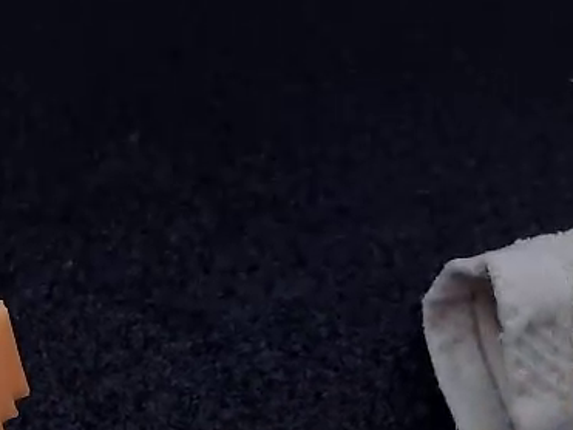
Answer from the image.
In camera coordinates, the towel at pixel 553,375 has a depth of 175 millimetres.
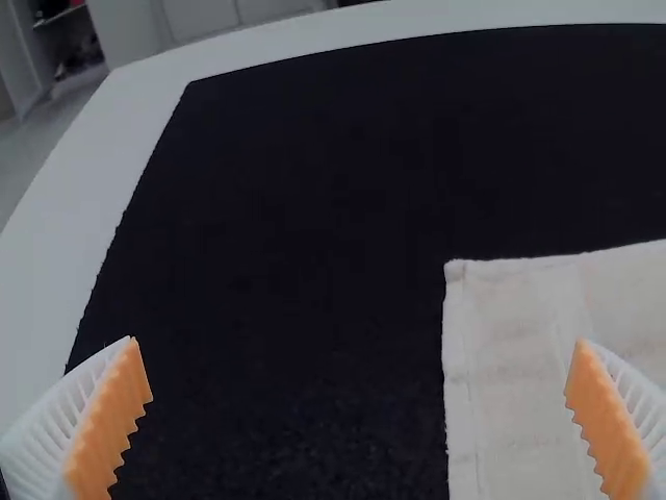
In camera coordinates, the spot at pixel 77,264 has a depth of 448 millimetres.
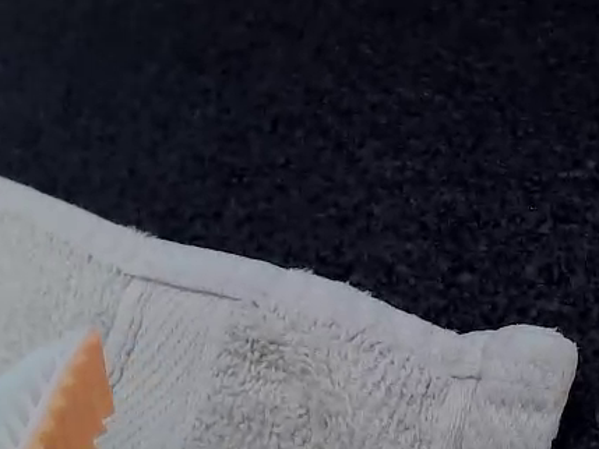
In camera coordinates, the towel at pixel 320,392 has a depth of 124 millimetres.
